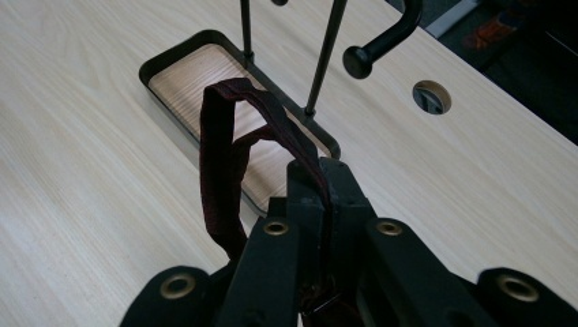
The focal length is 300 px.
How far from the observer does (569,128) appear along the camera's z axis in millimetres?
1181

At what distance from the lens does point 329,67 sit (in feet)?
1.157

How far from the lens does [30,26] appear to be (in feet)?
1.074

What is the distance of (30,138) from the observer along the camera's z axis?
28.1 cm

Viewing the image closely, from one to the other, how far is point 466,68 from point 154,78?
1.236 feet

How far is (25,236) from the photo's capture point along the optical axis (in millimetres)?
250

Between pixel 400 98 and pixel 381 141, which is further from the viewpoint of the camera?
pixel 400 98

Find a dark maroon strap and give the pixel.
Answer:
(232, 157)

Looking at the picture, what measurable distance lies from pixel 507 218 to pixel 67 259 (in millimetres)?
419

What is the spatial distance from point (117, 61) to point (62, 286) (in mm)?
229

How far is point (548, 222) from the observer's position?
1.012ft

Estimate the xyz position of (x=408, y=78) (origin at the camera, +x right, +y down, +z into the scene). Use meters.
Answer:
(0.147, -0.105, 0.359)

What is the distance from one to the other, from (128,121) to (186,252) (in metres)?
0.146

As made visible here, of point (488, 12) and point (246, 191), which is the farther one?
point (488, 12)

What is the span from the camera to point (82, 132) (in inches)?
11.37

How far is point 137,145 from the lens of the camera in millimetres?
290

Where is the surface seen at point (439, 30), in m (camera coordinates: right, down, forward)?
(0.670, -0.590, 1.296)

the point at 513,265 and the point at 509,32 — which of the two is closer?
the point at 513,265
